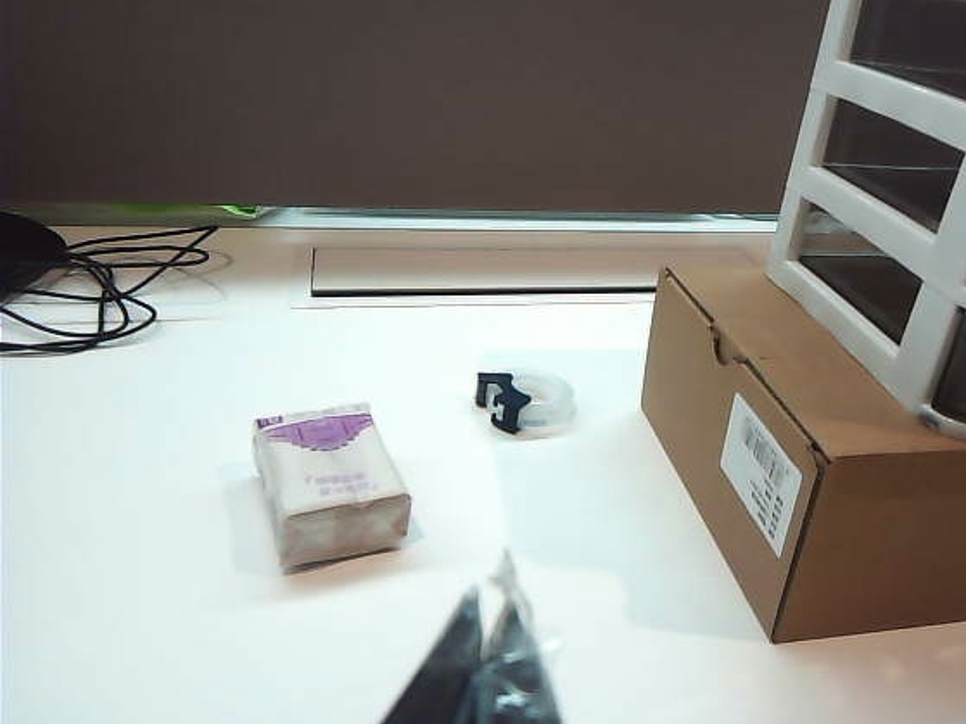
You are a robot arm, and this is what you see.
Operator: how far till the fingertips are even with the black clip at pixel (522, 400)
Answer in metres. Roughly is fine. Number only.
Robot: 0.29
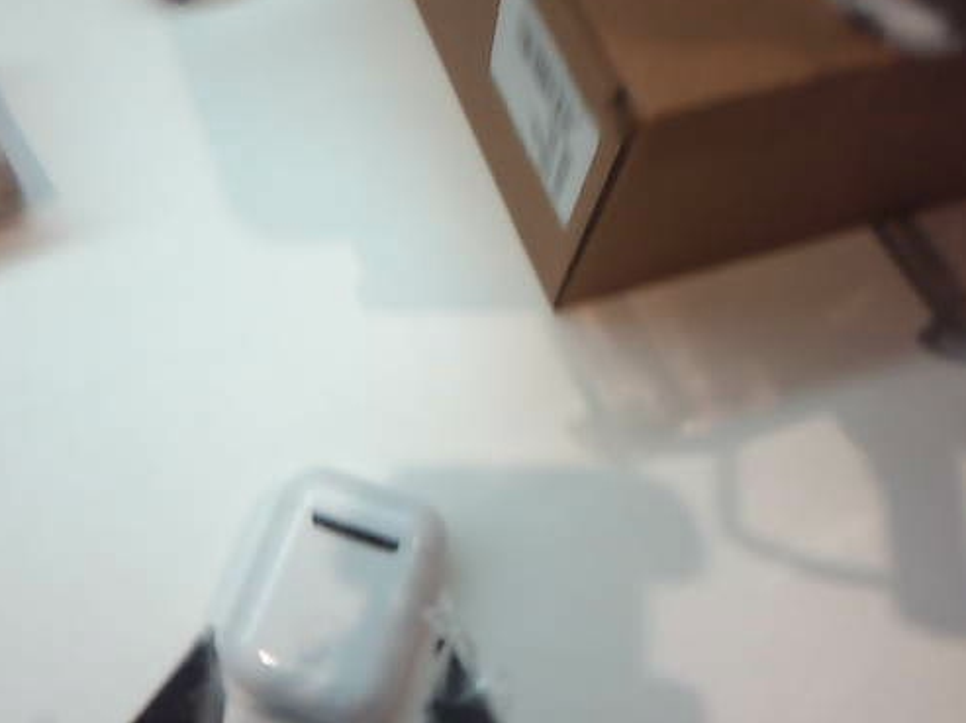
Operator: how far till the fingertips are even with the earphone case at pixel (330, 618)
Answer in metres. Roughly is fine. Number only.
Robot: 0.09
